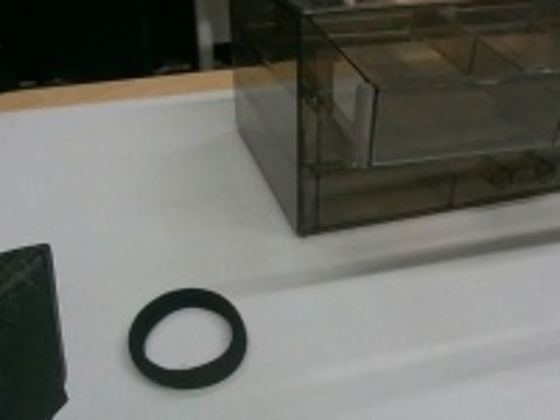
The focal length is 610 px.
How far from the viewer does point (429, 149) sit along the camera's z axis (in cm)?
20.9

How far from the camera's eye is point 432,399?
0.210 meters

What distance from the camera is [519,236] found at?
29.5 centimetres

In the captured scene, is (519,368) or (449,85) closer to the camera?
(449,85)

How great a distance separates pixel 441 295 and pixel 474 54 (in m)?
0.108

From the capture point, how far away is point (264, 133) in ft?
1.068

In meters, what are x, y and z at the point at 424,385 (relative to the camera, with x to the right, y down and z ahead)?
(0.053, 0.064, 0.216)

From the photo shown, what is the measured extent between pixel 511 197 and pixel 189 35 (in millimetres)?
1590

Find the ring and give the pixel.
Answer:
[186,337]

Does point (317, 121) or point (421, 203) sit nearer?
point (317, 121)

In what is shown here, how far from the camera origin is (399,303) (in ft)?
0.832

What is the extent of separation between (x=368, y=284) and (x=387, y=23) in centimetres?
11.0

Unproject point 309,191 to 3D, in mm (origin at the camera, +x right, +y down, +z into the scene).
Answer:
(14, -8, 282)

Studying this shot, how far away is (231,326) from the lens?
24.1cm

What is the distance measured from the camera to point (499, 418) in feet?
0.665

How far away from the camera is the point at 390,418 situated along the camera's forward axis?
0.204m

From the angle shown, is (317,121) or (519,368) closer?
(519,368)

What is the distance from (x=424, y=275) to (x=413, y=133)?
0.286 feet
